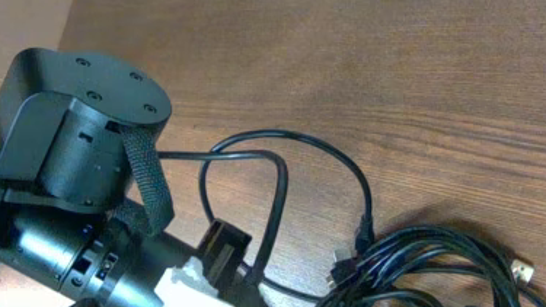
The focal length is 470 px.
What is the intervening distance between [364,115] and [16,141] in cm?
29.1

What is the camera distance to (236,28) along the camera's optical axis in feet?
1.878

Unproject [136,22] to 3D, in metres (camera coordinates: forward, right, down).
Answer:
(0.749, -0.215, -0.207)

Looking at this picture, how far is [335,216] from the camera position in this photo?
0.410m

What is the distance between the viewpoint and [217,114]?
555 millimetres

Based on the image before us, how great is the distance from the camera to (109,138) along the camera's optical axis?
20.4cm

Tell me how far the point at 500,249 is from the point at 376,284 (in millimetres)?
89

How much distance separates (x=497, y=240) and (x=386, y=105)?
5.64 inches

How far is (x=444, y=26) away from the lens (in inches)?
15.10

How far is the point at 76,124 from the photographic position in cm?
20.0

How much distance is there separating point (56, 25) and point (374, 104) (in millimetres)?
762

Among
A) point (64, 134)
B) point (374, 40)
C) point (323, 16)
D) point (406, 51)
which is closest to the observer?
point (64, 134)

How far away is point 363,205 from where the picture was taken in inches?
15.54

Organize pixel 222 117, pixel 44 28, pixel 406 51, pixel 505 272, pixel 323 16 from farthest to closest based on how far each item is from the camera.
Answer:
pixel 44 28 → pixel 222 117 → pixel 323 16 → pixel 406 51 → pixel 505 272

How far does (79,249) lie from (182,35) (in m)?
0.474

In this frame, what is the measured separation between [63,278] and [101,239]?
25 mm

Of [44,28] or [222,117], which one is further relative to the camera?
[44,28]

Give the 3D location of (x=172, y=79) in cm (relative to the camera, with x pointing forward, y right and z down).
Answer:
(63.9, -13.5, -10.0)

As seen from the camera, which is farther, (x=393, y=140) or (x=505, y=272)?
(x=393, y=140)

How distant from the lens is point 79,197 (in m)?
0.211

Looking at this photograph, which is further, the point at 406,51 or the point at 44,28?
the point at 44,28

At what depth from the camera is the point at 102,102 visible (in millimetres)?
207

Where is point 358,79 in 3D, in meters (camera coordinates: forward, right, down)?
(0.429, 0.078, -0.067)
